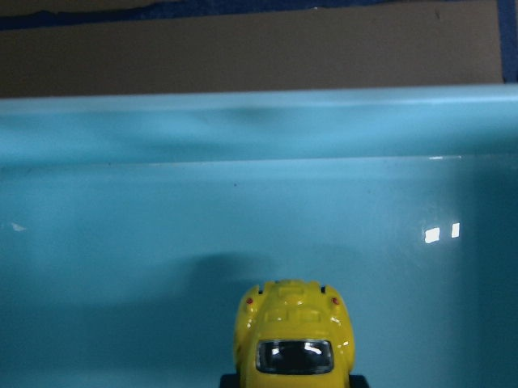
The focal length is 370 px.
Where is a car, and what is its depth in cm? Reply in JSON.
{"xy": [294, 339], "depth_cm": 13.1}
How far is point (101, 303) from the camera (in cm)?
20.8
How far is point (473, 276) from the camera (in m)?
0.202
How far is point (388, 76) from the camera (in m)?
0.206
